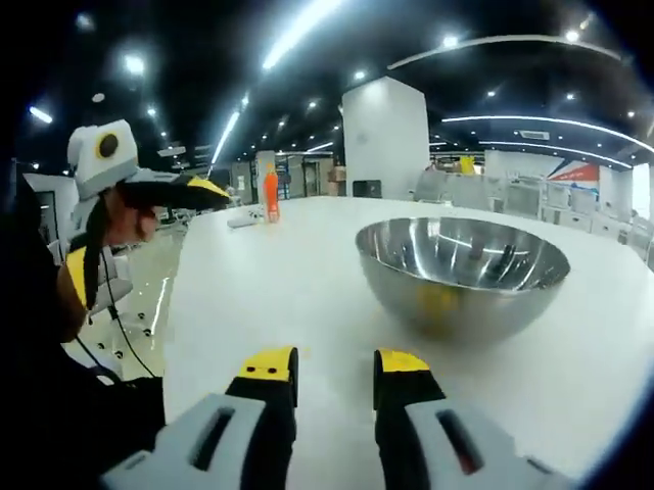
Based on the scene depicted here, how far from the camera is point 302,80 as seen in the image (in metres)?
2.725

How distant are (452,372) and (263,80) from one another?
152.59 inches

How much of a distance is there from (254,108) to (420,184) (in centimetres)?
356.9

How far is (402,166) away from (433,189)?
2.756ft

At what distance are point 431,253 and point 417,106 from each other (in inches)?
148.95

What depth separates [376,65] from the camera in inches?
92.41

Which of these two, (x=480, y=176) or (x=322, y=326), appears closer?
(x=322, y=326)

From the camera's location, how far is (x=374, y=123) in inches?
111.80

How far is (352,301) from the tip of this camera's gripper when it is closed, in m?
0.122

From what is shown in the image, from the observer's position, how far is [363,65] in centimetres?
236.9

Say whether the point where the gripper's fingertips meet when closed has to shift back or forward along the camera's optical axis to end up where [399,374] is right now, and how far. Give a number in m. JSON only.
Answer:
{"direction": "back", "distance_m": 0.052}

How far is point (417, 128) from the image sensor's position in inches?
117.69

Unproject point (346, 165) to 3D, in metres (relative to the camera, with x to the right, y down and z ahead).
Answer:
(0.157, -1.374, 3.495)

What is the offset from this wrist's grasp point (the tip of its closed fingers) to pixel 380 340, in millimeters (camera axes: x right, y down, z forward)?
(28, 30, 52)

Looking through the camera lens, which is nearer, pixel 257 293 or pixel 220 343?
pixel 220 343

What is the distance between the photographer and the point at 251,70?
2.198 meters

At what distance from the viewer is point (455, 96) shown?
297.3 centimetres

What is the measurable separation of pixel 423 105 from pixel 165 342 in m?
4.193

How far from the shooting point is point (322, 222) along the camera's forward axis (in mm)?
728

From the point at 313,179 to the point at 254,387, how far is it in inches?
241.29

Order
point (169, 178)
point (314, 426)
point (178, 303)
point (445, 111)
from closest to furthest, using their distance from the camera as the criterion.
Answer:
point (314, 426)
point (169, 178)
point (178, 303)
point (445, 111)

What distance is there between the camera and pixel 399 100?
265.4cm

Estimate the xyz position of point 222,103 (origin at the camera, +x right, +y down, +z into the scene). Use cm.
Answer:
(-217.6, -269.6, 296.2)

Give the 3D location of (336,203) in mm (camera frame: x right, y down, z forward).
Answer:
(-6, -251, 1248)

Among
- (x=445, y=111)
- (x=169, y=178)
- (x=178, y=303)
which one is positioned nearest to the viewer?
(x=169, y=178)

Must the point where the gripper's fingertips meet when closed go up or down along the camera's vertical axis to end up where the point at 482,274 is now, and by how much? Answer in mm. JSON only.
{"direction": "up", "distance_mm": 27}

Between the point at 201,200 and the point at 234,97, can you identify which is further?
the point at 234,97
